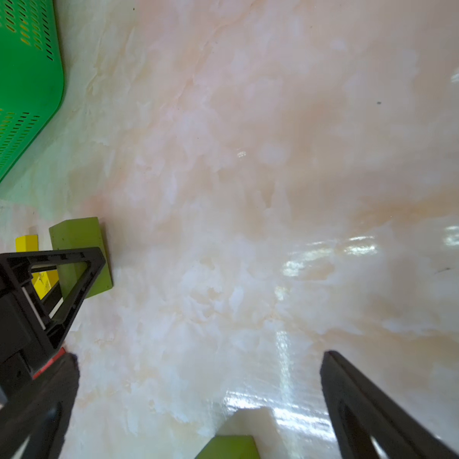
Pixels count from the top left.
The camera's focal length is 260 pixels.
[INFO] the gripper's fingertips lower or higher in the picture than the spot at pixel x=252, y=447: higher
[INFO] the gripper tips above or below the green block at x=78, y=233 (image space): below
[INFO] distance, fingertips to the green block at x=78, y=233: 0.161 meters
